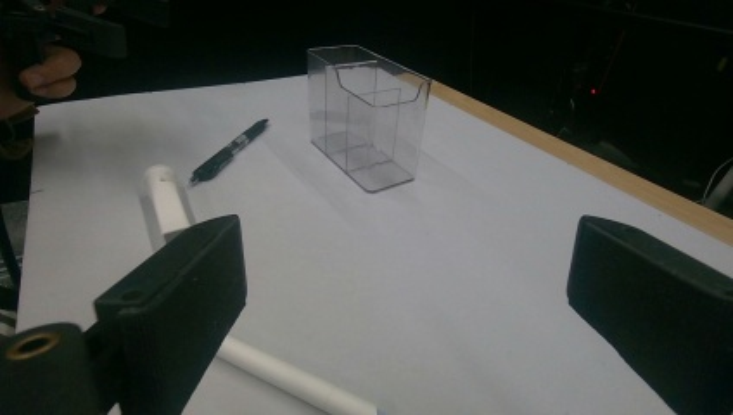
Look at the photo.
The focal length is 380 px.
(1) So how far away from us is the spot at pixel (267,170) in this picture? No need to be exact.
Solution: 38 centimeters
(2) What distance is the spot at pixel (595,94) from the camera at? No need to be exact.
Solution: 195 centimeters
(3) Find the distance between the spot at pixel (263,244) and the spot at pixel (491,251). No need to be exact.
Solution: 18 centimeters
